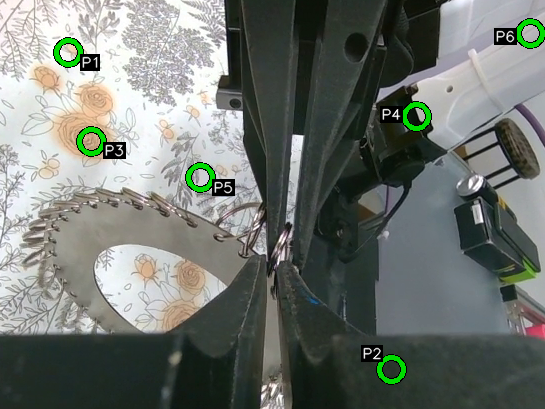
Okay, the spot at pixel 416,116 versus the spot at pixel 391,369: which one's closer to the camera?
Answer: The spot at pixel 391,369.
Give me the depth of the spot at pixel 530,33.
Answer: 0.336m.
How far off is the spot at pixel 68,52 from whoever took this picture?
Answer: 0.341m.
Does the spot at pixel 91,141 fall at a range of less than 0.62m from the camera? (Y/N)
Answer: Y.
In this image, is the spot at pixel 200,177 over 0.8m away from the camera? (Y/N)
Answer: N.
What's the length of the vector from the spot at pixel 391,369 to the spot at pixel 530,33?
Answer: 0.404m.
